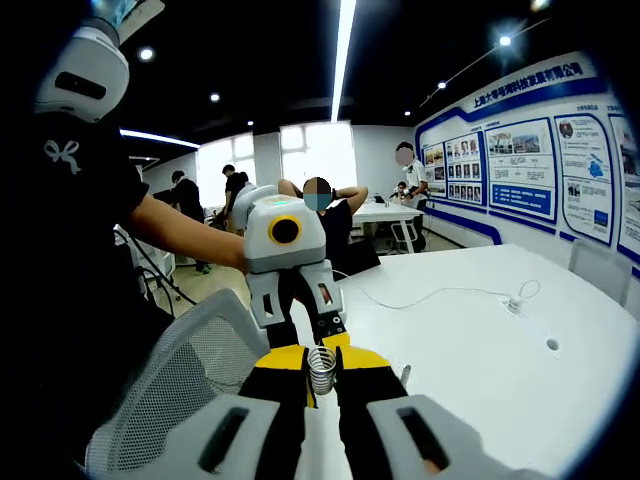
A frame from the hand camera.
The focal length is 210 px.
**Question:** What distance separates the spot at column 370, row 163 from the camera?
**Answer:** 441.8 cm

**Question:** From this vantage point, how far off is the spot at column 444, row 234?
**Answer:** 357.0 cm

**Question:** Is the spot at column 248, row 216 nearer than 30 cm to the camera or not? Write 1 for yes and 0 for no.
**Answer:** 1

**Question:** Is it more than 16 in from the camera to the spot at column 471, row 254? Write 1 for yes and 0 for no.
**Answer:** 1

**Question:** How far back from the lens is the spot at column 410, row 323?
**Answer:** 43.0 cm

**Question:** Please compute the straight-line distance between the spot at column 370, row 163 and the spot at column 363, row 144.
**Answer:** 47.8 cm

